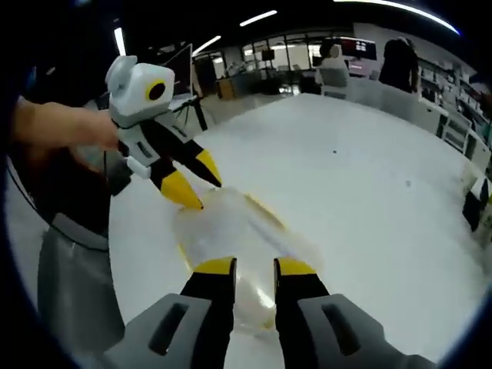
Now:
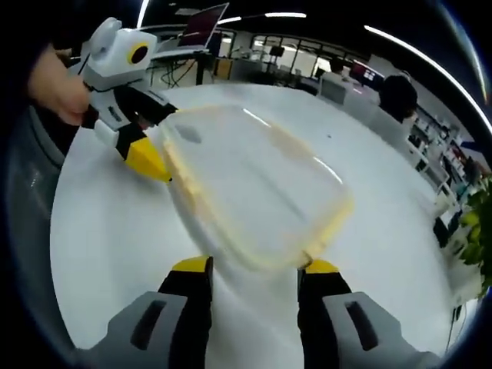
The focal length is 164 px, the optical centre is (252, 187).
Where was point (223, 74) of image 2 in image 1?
[227, 93]
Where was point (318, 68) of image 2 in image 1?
[313, 56]
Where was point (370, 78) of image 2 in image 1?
[363, 49]
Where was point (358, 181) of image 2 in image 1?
[368, 203]
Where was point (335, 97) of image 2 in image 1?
[338, 81]
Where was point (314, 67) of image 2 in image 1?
[308, 56]
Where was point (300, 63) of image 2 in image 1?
[294, 57]
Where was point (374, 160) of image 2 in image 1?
[388, 158]
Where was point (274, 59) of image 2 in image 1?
[269, 63]
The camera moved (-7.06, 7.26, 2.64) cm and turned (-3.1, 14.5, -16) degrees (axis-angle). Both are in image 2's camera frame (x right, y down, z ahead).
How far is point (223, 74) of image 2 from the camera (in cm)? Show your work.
In image 1: (227, 93)
Lens distortion: too large to triangulate
Depth ≈ 394.2 cm
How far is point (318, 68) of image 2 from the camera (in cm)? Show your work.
In image 1: (313, 56)
Lens distortion: too large to triangulate
Depth ≈ 372.3 cm
